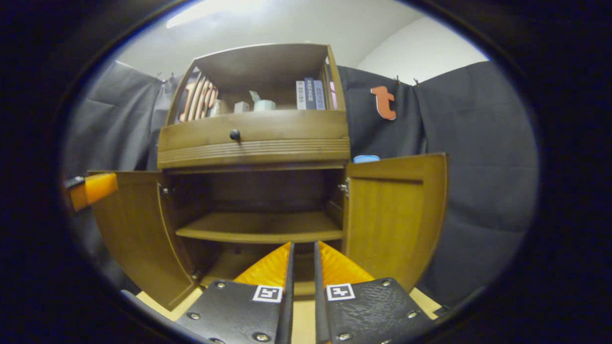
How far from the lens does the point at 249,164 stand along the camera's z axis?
34.9 centimetres

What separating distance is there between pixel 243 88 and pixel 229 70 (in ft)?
0.582

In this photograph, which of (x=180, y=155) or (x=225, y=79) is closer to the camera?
(x=180, y=155)

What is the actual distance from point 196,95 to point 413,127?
4.659 ft

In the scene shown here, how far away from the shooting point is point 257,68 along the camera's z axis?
587mm

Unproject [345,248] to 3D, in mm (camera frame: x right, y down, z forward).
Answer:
(122, 266, 427)

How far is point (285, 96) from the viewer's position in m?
0.759

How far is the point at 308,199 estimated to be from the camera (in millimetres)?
765

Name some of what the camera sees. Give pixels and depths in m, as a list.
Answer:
- shoe cabinet [253, 144]: 0.337 m

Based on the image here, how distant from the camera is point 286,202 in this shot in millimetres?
744

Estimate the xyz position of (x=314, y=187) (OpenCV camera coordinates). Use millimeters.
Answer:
(41, 84, 772)

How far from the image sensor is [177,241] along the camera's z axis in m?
0.317

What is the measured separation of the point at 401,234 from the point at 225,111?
0.894m

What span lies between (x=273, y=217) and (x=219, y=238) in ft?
0.922

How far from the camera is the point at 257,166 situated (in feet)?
1.162

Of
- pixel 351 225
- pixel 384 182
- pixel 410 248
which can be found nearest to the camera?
pixel 410 248

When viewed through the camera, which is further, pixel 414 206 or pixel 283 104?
pixel 283 104

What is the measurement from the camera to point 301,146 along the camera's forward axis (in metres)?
0.360
